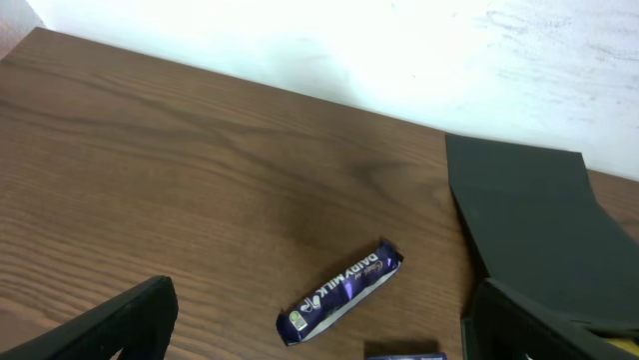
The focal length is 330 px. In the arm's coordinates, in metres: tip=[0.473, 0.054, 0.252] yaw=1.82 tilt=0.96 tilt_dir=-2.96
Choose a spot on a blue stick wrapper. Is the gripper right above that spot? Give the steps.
Blue stick wrapper: pixel (322, 308)
Going straight down, the gripper lands at: (293, 337)
Error right in the picture ≈ 0.027 m
Error up in the picture ≈ 0.026 m
Picture right, in the arm's axes = (cos(yaw), sin(yaw)) = (cos(1.82), sin(1.82)) = (-0.247, 0.969)
Picture up, in the arm's axes = (-sin(yaw), cos(yaw)) = (-0.969, -0.247)
Move = error right × picture right + error up × picture up = 0.027 × (-0.247, 0.969) + 0.026 × (-0.969, -0.247) = (-0.032, 0.020) m
Goal = tip + move = (0.473, 0.054) + (-0.032, 0.020) = (0.441, 0.074) m
Distance to move = √((-0.032)² + 0.020²) = 0.038 m
Lined up (within 0.02 m)? 0.038 ≥ 0.02, so no
